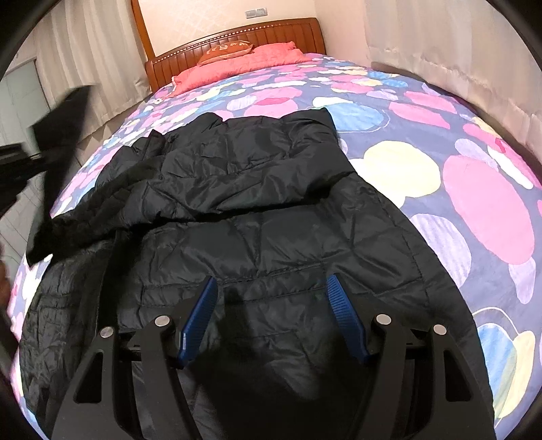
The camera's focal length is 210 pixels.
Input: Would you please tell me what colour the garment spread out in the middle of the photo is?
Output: Black
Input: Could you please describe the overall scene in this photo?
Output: A bedroom is shown with a bed covered by a colourful patterned sheet, and a black garment is spread out across it. Pillows rest against a wooden headboard at the far end, with pale curtains on both sides. Dark gripper fingers with blue parts are visible at the bottom, and another blurry dark gripper is at the left.
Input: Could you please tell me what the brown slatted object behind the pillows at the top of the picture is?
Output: It is the wooden headboard of the bed.
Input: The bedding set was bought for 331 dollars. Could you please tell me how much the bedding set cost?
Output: 331 dollars
Input: Now determine: the spot at (349,151) or the orange-brown cushion near (227,51), which is farther from the camera?
Output: the orange-brown cushion near (227,51)
